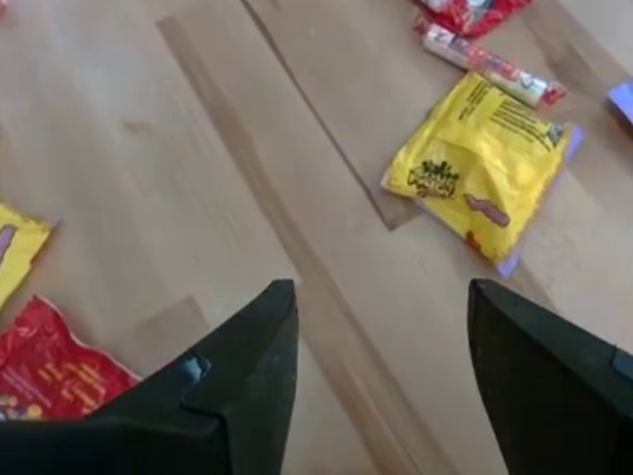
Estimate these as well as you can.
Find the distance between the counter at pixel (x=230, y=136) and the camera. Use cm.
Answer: 25.8 centimeters
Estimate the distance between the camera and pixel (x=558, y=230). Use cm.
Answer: 23.8 centimeters
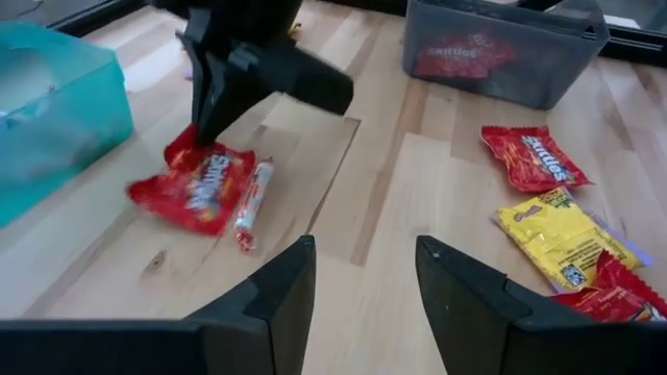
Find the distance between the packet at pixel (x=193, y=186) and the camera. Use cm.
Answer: 24.6 centimeters
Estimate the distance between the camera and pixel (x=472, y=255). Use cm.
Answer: 23.6 centimeters
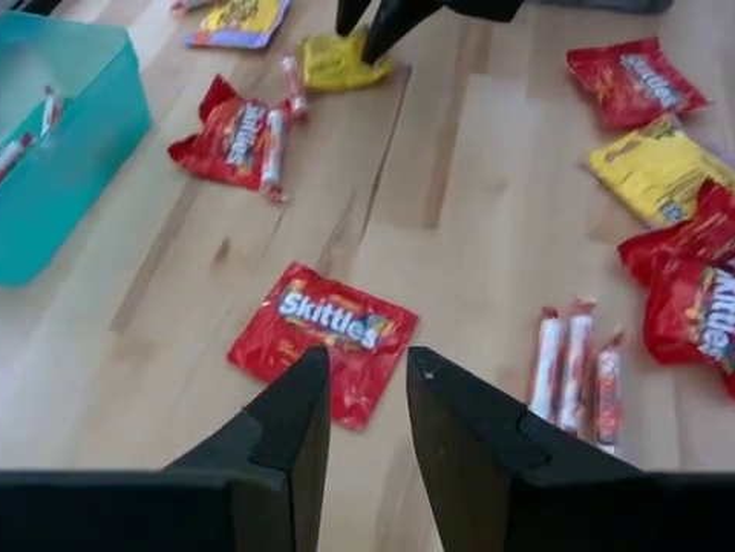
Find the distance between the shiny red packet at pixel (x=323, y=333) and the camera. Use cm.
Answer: 27.1 centimeters
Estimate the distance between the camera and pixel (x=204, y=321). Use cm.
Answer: 28.2 centimeters
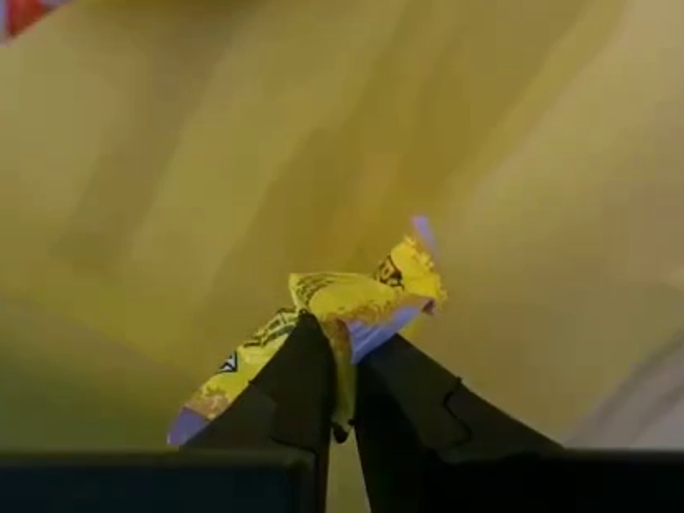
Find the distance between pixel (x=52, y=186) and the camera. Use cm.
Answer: 13.0 centimeters
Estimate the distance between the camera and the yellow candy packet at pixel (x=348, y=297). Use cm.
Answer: 10.2 centimeters
